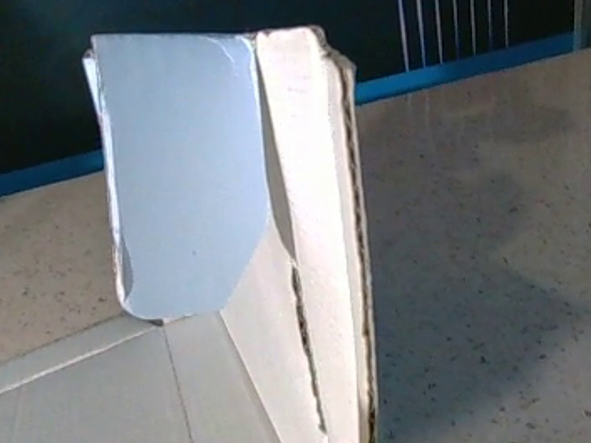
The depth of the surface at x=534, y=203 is 38.5 centimetres.
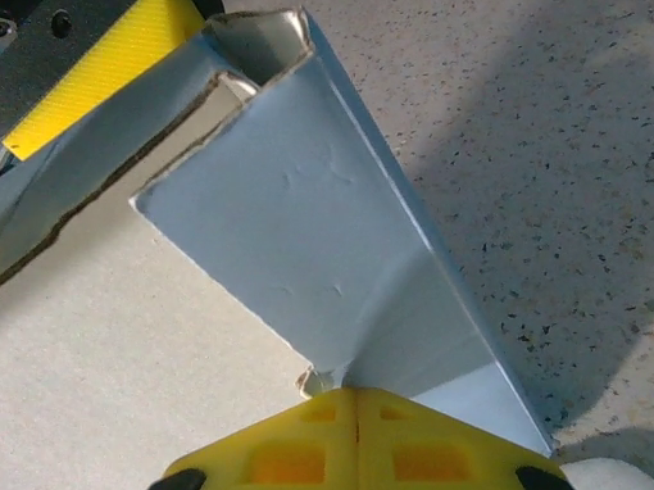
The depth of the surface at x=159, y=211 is 6.2 centimetres.
